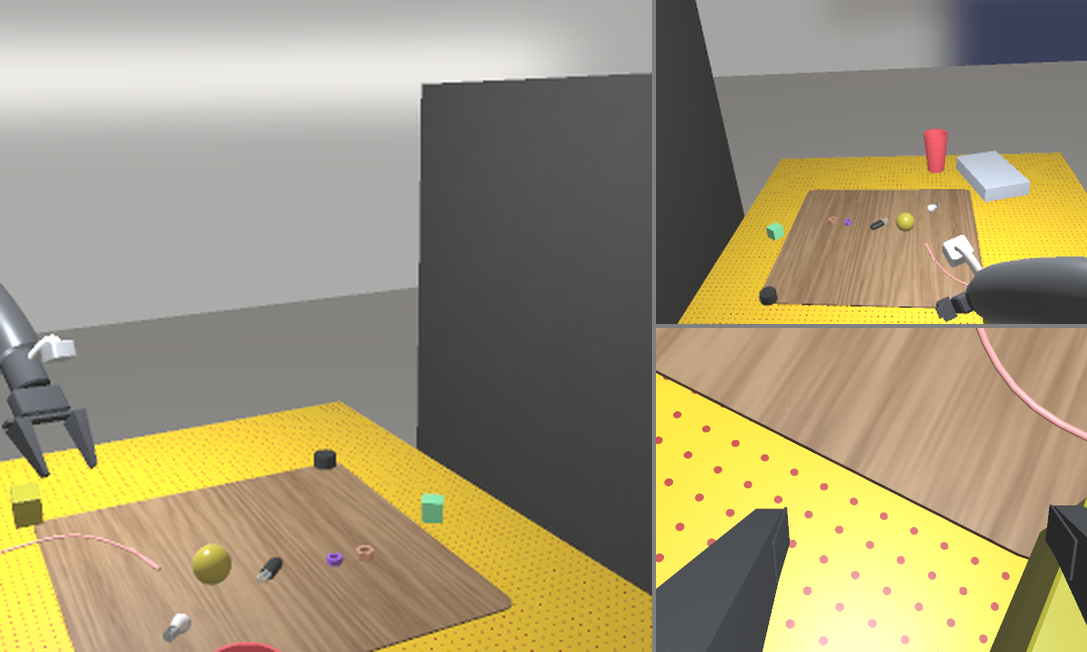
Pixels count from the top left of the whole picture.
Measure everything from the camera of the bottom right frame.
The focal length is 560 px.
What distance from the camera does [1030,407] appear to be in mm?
219

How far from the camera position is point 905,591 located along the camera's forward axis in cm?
18.7

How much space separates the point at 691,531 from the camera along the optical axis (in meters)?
0.184

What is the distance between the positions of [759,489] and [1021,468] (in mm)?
97

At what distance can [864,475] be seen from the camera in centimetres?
19.9

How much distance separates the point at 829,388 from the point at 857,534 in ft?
0.191

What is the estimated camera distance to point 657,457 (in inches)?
7.57

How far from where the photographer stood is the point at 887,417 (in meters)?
0.209

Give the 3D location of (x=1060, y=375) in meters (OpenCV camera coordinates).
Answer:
(0.078, -0.047, 0.229)

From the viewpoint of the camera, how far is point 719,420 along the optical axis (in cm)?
20.1

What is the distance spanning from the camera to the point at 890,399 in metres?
0.212

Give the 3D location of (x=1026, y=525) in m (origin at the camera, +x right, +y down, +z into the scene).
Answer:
(0.056, 0.013, 0.200)

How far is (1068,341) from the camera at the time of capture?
0.237 meters

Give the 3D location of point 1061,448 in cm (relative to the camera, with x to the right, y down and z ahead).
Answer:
(7.4, -1.6, 21.5)
